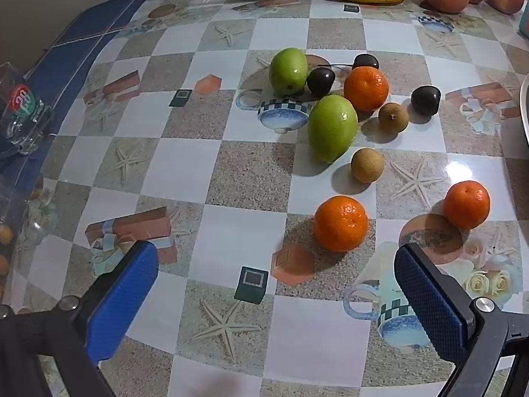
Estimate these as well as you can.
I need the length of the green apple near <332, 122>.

About 54 mm.

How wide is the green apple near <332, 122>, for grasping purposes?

Something like 37 mm.

